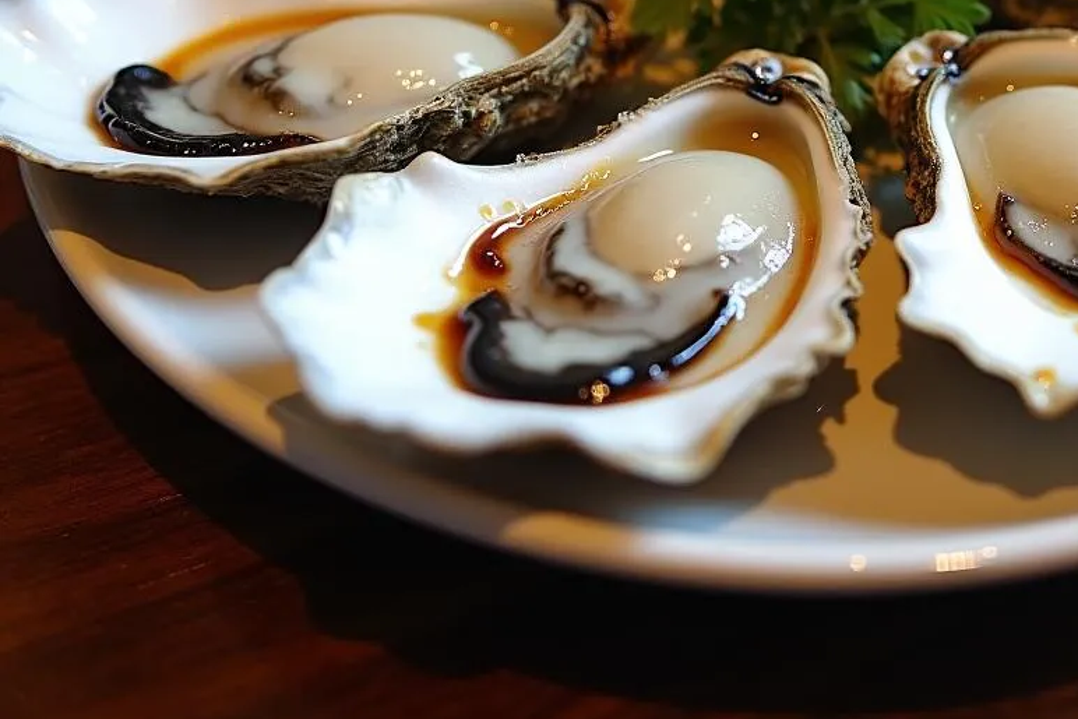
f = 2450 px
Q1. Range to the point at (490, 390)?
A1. 0.321 meters

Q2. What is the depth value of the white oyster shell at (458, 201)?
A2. 0.350 meters

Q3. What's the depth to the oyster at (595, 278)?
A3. 0.340 meters

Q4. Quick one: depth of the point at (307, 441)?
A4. 0.315 meters

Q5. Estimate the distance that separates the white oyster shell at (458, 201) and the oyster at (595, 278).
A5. 0.025 meters

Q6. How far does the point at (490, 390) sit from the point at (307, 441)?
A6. 0.024 meters

